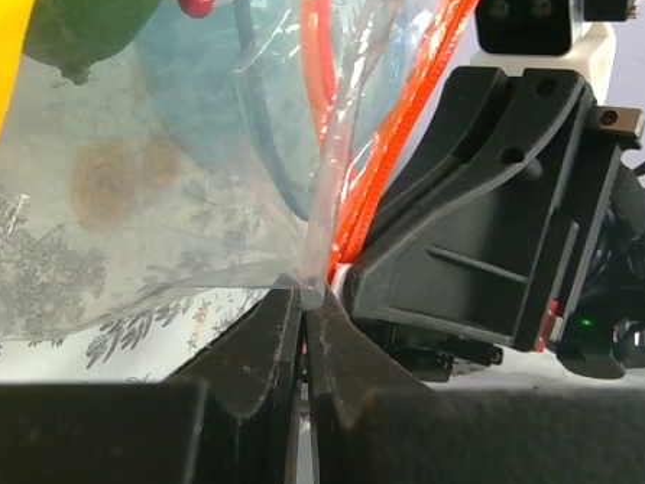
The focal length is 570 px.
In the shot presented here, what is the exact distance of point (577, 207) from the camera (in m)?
0.210

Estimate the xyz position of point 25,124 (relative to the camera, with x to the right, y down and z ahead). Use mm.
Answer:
(-106, -42, 197)

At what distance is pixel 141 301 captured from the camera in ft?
0.888

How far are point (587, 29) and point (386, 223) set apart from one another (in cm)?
13.4

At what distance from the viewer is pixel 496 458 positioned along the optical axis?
0.031 meters

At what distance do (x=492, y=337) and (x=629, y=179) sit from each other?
0.316ft

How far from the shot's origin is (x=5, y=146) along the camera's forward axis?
19.0 centimetres

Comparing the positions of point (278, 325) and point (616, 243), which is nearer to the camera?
point (278, 325)

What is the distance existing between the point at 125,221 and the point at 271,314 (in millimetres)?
164

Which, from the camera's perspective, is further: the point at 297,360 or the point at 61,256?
the point at 61,256

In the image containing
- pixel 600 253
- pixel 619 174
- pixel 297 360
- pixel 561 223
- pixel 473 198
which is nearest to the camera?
pixel 297 360

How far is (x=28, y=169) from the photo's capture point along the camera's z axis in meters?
0.200

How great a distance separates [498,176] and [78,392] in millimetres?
169

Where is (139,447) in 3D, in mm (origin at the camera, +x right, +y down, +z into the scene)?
(-10, 11, 31)

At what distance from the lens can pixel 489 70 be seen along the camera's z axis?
0.217 m

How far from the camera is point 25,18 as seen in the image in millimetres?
82

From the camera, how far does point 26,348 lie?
0.208m

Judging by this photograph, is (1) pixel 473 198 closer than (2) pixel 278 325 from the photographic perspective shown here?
No

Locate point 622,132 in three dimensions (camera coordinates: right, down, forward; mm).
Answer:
(106, -39, 200)

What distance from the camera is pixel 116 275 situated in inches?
9.89

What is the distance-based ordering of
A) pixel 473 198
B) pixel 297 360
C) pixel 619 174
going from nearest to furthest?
1. pixel 297 360
2. pixel 473 198
3. pixel 619 174

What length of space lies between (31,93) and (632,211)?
24.3 cm

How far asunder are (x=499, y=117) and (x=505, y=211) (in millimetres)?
39
